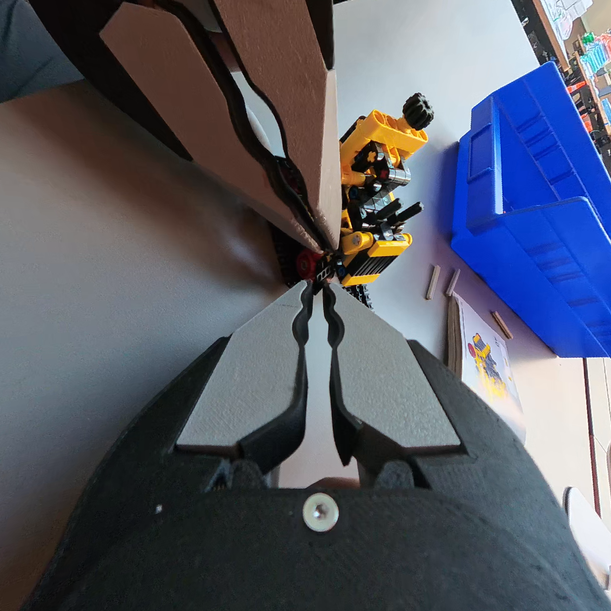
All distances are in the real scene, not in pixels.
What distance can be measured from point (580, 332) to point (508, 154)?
235mm

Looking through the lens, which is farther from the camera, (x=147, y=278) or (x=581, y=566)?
(x=147, y=278)

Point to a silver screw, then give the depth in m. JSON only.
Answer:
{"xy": [320, 511], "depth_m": 0.051}

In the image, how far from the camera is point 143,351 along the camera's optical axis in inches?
4.53

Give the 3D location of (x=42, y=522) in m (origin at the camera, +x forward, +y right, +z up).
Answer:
(0.089, -0.077, -0.064)

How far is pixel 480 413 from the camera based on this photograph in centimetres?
6.9

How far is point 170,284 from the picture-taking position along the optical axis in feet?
0.419

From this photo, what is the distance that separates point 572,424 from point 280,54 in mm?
495

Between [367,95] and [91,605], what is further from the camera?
[367,95]

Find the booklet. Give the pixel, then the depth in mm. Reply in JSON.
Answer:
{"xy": [487, 362], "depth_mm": 243}

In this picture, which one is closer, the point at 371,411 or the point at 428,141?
the point at 371,411

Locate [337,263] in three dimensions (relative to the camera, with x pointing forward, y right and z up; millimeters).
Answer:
(147, 16, 21)

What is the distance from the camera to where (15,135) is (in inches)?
4.38

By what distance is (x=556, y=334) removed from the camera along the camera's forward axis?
13.38 inches

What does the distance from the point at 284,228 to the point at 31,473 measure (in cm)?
11.8

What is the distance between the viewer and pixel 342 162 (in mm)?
139

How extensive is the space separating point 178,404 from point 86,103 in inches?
5.30

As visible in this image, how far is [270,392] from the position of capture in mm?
77

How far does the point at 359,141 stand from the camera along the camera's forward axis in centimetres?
13.2
